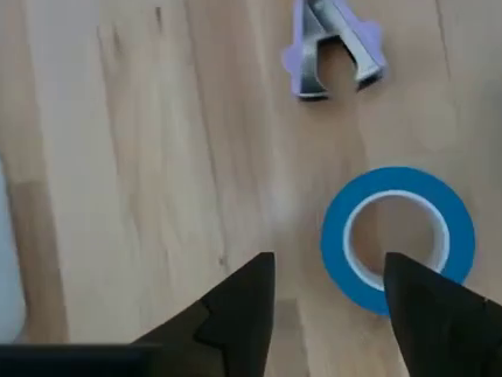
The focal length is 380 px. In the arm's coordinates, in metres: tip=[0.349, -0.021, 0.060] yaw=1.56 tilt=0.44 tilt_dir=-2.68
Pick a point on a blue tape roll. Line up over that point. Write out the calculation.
Blue tape roll: at (400, 236)
Spot straight below the gripper: (347, 252)
Offset right in the picture ~ 0.022 m
Offset up in the picture ~ 0.006 m
Picture right, in the arm's axes = (cos(yaw), sin(yaw)) = (cos(1.56), sin(1.56)) = (0.011, 1.000)
Picture up, in the arm's axes = (-sin(yaw), cos(yaw)) = (-1.000, 0.011)
Move = offset right * picture right + offset up * picture up = 0.022 * (0.011, 1.000) + 0.006 * (-1.000, 0.011) = (-0.006, 0.022) m
New position = tip + move = (0.349, -0.021) + (-0.006, 0.022) = (0.343, 0.001) m
Distance to move = sqrt((-0.006)**2 + 0.022**2) = 0.023 m
Lined up already (within 0.02 m)? 0.023 >= 0.02, so no
